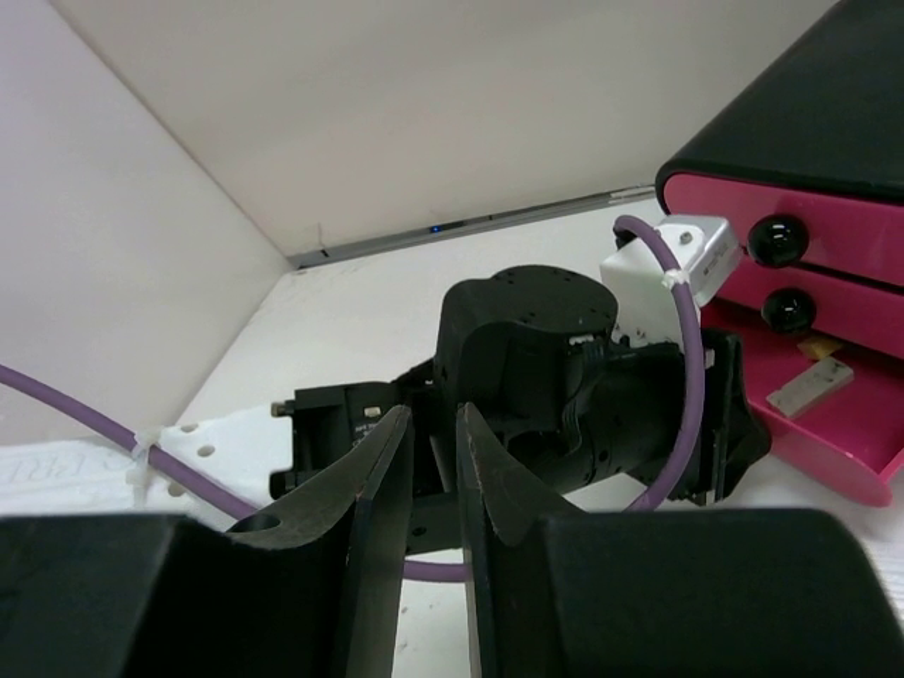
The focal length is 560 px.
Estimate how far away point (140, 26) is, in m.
0.741
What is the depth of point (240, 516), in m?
0.213
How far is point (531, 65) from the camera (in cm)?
62.6
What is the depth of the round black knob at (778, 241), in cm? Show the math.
Real size ≈ 2.8 cm
Edges: (778, 215), (778, 267)
Apparent size = 267 - 215 = 52 px
Distance = focal length × real size / apparent size = 560 × 2.8 / 52 = 30.2 cm
